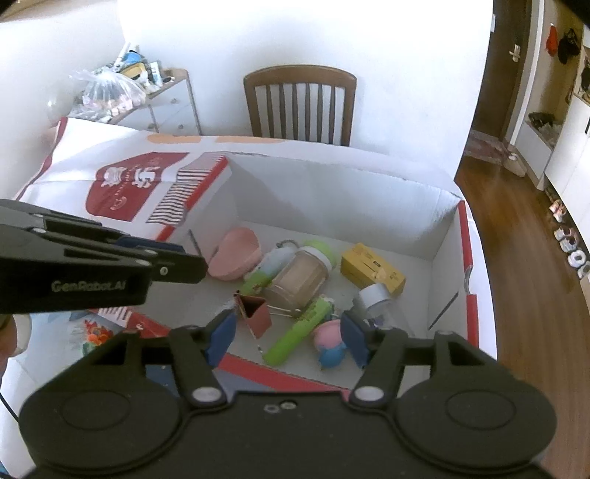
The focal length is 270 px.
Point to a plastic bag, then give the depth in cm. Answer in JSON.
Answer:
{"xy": [110, 92], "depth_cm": 71.7}

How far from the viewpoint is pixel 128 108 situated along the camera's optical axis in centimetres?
77.3

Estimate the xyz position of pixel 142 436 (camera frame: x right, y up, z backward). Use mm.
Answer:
(-28, -36, -38)

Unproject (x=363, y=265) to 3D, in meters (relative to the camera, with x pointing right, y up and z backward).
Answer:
(0.082, -0.015, -0.294)

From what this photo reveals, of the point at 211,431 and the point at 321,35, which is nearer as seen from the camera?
the point at 211,431

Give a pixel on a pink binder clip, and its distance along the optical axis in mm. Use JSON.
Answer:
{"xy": [257, 312], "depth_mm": 248}

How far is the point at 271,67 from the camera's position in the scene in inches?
36.37

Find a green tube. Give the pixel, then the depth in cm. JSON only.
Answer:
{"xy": [299, 330], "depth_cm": 25.3}

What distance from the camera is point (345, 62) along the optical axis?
888mm

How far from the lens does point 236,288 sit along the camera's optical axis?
318 millimetres

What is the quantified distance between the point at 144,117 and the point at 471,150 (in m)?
2.467

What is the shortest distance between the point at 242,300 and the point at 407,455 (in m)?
0.230

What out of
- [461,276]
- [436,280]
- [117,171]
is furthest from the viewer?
[117,171]

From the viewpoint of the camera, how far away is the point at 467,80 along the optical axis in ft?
2.529

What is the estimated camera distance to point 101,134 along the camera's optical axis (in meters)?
0.653

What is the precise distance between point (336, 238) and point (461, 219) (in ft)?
0.543

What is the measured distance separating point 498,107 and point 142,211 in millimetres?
3083

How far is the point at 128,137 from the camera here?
2.114 ft

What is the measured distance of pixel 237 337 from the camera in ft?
0.920

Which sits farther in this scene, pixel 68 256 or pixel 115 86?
pixel 115 86
